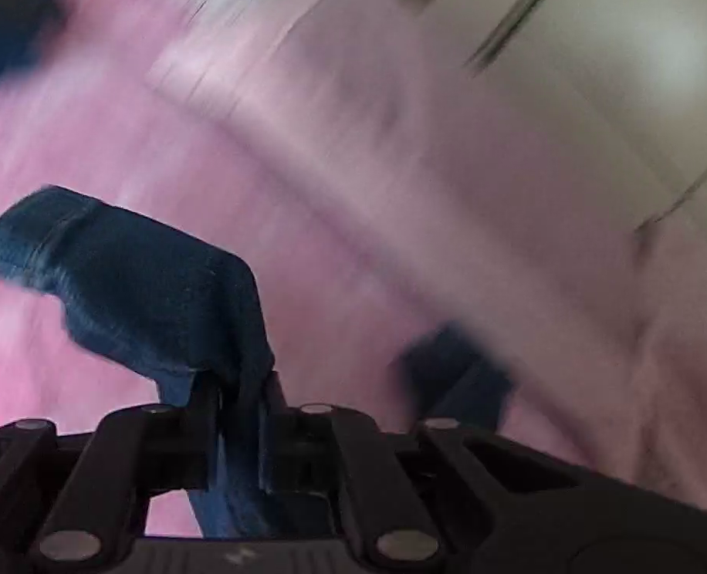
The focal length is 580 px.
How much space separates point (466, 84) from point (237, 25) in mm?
328

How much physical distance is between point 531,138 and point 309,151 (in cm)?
35.3

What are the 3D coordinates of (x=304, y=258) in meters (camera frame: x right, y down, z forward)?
(-0.048, -0.029, 0.575)

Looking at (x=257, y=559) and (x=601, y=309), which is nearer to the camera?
(x=257, y=559)

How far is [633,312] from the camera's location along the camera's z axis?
0.70 m

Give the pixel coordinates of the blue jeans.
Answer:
[136, 282]

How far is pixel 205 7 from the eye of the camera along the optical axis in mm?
648

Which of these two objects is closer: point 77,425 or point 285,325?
point 77,425

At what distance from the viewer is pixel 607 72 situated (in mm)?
1587

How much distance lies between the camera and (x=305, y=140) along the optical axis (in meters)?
0.58

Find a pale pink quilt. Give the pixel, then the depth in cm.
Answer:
[406, 120], 61.8 cm

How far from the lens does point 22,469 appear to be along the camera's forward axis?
7.3 centimetres

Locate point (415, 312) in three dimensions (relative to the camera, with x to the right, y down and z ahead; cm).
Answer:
(7.0, 2.9, 64.8)

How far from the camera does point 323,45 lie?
1.938 ft

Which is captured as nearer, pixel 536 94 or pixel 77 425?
pixel 77 425

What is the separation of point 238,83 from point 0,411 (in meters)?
0.41

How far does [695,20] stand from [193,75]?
1591 millimetres

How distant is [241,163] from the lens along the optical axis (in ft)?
1.98

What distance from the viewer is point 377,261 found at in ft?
2.05
